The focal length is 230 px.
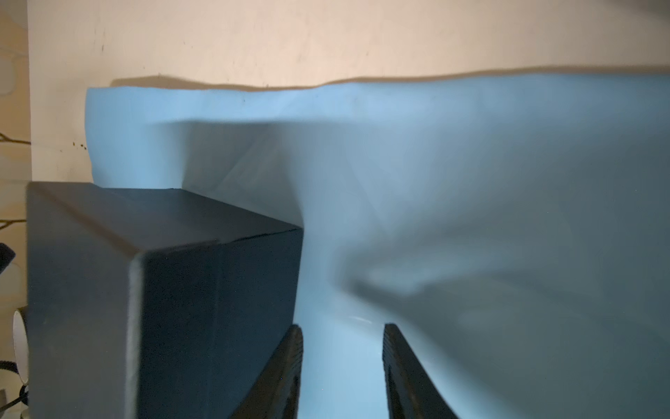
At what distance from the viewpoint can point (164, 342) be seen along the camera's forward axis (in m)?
0.073

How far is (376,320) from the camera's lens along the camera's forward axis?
0.362 ft

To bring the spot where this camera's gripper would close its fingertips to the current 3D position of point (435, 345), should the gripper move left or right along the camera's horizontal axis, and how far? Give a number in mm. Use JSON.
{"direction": "right", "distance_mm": 40}

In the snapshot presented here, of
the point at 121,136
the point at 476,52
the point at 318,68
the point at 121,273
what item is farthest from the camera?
the point at 121,136

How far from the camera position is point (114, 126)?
235 mm

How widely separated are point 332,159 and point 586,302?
10.7 cm

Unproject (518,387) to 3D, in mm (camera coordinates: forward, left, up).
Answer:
(86, -64, -63)

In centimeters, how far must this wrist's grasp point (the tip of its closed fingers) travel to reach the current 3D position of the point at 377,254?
3.7

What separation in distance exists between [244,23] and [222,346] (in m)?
0.167

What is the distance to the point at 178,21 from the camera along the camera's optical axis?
0.587 ft

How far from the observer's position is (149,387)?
0.233ft

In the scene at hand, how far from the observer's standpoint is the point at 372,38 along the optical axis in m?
0.107

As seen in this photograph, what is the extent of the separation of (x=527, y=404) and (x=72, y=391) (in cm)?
16.7

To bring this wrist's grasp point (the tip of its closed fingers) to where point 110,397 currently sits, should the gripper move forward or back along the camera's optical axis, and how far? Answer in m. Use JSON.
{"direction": "back", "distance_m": 0.022}

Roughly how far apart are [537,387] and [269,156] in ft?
0.498

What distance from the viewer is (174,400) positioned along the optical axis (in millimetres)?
78

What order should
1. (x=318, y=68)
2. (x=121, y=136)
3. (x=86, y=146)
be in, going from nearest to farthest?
(x=318, y=68) → (x=121, y=136) → (x=86, y=146)

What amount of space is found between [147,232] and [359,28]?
118mm

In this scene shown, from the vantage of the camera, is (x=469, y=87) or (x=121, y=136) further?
(x=121, y=136)

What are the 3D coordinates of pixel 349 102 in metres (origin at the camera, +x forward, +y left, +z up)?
(0.112, -0.004, 0.046)

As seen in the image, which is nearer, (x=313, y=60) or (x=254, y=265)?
(x=254, y=265)

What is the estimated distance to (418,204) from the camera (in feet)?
0.326

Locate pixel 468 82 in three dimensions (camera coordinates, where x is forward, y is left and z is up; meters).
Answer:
(0.089, -0.048, 0.043)

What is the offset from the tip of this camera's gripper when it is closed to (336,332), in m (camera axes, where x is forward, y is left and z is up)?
(0.026, 0.002, -0.011)

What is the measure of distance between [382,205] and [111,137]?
0.296 meters

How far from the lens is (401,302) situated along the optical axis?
0.105 m

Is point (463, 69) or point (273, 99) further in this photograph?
point (273, 99)
